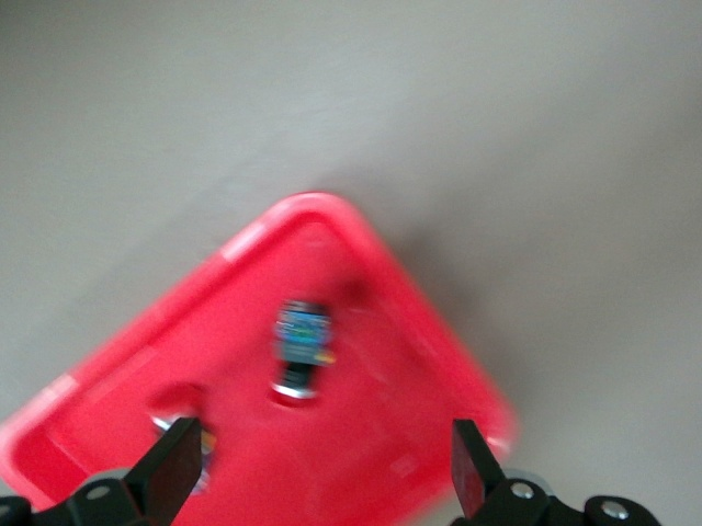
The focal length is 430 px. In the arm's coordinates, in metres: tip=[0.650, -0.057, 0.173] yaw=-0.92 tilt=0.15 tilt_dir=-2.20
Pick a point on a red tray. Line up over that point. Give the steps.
Red tray: pixel (385, 393)
Where the gripper would land: (331, 297)
Gap right in the image ~ 0.043 m
Gap up in the image ~ -0.084 m
Image right, in the arm's axes = (cos(yaw), sin(yaw)) = (cos(-0.92), sin(-0.92)) = (0.606, -0.796)
Image up, in the arm's axes = (-sin(yaw), cos(yaw)) = (0.796, 0.606)
Move = gap right * image right + gap up * image up = 0.043 * (0.606, -0.796) + (-0.084) * (0.796, 0.606) = (-0.041, -0.085) m
Target = tip + move = (0.650, -0.057) + (-0.041, -0.085) = (0.609, -0.142) m
Length of the move = sqrt((-0.041)**2 + (-0.085)**2) = 0.094 m
Lined up to begin with (within 0.02 m)? 0.094 >= 0.02, so no
